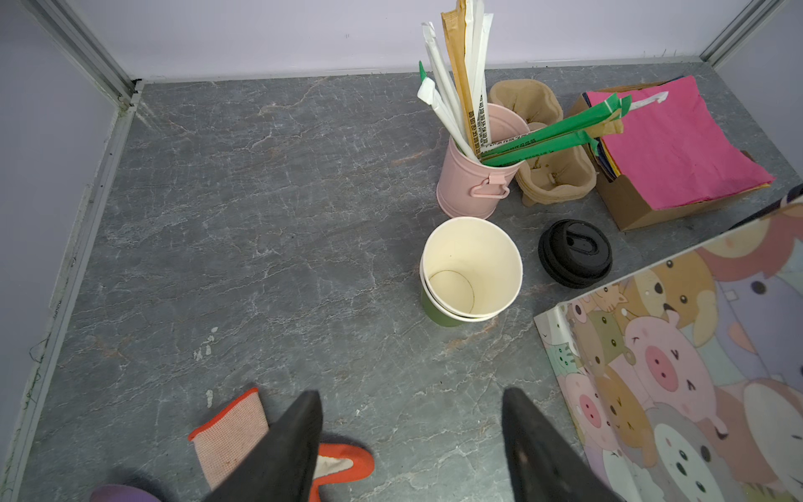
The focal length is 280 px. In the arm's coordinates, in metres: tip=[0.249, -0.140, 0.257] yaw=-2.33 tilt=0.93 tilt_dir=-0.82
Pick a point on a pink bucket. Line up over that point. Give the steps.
Pink bucket: pixel (472, 185)
Where the gripper would land: (386, 400)
Offset right in the picture ~ 0.093 m
Offset up in the picture ~ 0.214 m
Picture right, in the arm's axes = (cos(yaw), sin(yaw)) = (cos(-2.33), sin(-2.33)) = (-0.688, -0.725)
Picture up, in the arm's axes = (-sin(yaw), cos(yaw)) = (0.725, -0.688)
Move = offset right * picture right + offset up * picture up = 0.093 * (-0.688, -0.725) + 0.214 * (0.725, -0.688) = (0.091, -0.215) m
Goal = tip + move = (0.249, -0.140) + (0.091, -0.215) = (0.340, -0.355) m
Distance to move = sqrt(0.091**2 + (-0.215)**2) = 0.233 m
Lined up before moving (within 0.02 m)? 0.233 >= 0.02, so no
